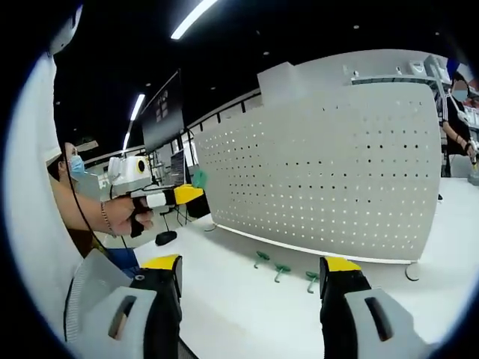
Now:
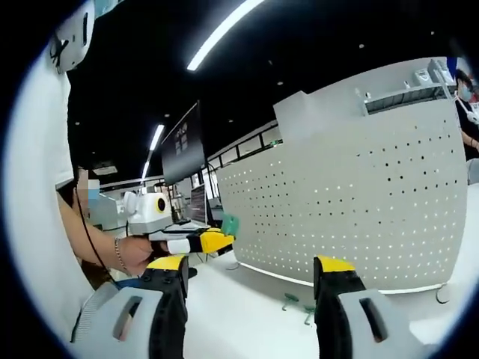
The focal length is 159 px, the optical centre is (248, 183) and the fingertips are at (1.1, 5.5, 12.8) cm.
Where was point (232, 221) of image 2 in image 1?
[201, 175]
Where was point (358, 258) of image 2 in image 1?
[328, 221]
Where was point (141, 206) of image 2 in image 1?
[123, 168]
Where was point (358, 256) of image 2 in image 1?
[327, 219]
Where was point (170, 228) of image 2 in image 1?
[149, 187]
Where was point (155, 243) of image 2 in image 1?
[136, 199]
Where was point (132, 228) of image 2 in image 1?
[116, 190]
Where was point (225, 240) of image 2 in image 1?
[195, 192]
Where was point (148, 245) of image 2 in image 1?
[130, 203]
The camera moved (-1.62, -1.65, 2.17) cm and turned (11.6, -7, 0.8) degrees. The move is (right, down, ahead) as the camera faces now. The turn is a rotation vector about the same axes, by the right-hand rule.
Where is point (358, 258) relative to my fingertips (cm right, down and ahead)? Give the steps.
Same point in image 1: (328, 221)
Lens distortion: too large to triangulate
Estimated depth ≈ 24.2 cm
Right of the camera ≈ 22.9 cm
Down from the camera ≈ 15.4 cm
From the fingertips = (right, down, depth) − fingertips = (22.9, 15.4, 24.2) − (1.1, 5.5, 12.8) = (21.8, 9.9, 11.4) cm
Is that point where the fingertips would close? no
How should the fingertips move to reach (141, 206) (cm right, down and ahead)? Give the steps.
Same point in image 1: (123, 168)
Lens distortion: too large to triangulate
Estimated depth ≈ 21.0 cm
Right of the camera ≈ -17.2 cm
Down from the camera ≈ 3.7 cm
From the fingertips = (right, down, depth) − fingertips = (-17.2, 3.7, 21.0) − (1.1, 5.5, 12.8) = (-18.3, -1.8, 8.2) cm
Is that point where the fingertips would close? no
